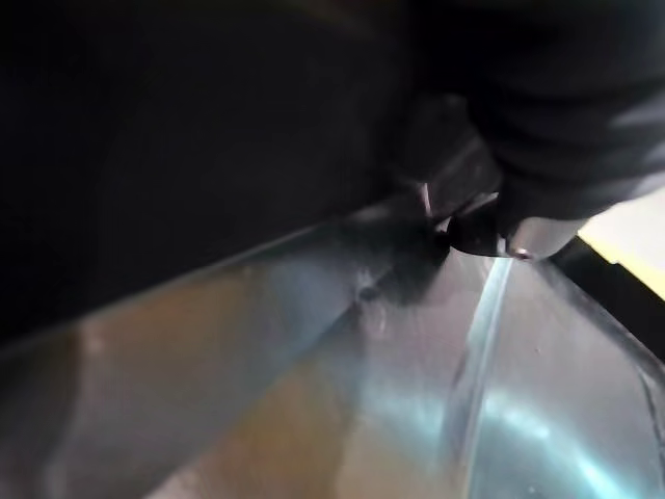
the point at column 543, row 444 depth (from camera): 3.5 inches
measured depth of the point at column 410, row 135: 2.7 inches
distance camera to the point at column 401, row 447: 2.6 inches
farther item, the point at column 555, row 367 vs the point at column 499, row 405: The point at column 555, row 367
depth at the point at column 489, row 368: 3.6 inches
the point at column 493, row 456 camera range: 3.1 inches
